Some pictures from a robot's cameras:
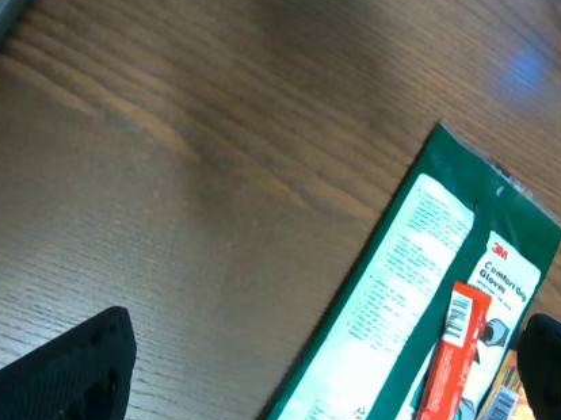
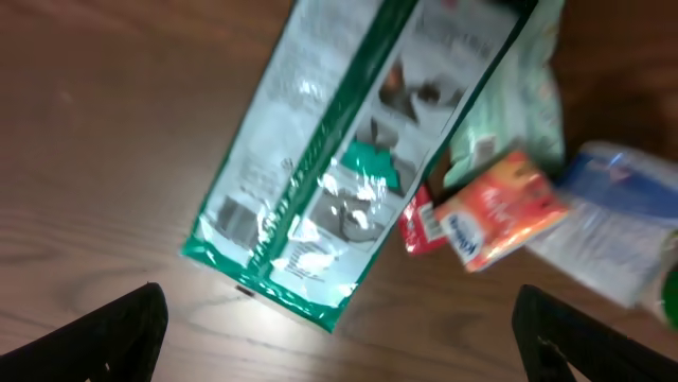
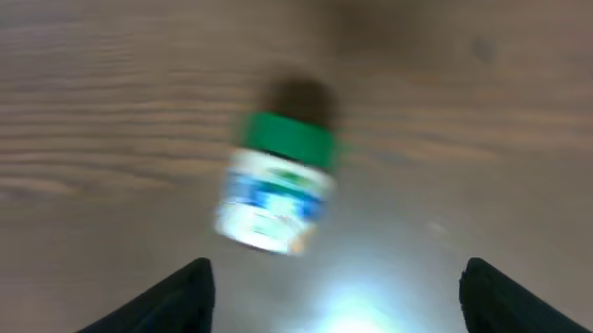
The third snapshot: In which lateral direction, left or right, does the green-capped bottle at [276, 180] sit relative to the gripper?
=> left
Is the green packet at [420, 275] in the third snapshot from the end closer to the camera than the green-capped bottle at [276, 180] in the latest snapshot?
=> no
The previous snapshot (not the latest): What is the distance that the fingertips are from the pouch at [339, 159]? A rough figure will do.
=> 0.15 meters
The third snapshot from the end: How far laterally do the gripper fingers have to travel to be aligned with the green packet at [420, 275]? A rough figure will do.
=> 0.06 meters to the right
